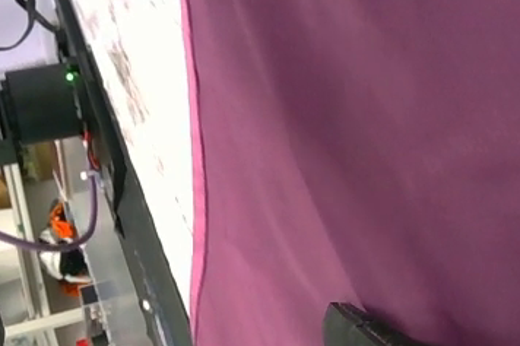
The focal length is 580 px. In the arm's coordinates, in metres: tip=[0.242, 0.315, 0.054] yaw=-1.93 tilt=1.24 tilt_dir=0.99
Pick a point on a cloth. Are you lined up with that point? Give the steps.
Cloth: at (419, 78)
Going straight down, the gripper lands at: (310, 277)
Error right in the picture ≈ 0.026 m
Error up in the picture ≈ 0.067 m
Picture right, in the arm's axes = (cos(yaw), sin(yaw)) = (cos(-1.93), sin(-1.93)) = (-0.352, -0.936)
Picture up, in the arm's axes = (-sin(yaw), cos(yaw)) = (0.936, -0.352)
Move = error right * picture right + error up * picture up = 0.026 * (-0.352, -0.936) + 0.067 * (0.936, -0.352) = (0.054, -0.048) m
New position = tip + move = (0.242, 0.315) + (0.054, -0.048) = (0.296, 0.267) m
Length of the move = sqrt(0.054^2 + (-0.048)^2) = 0.072 m
Lined up (within 0.02 m)? 0.072 >= 0.02, so no
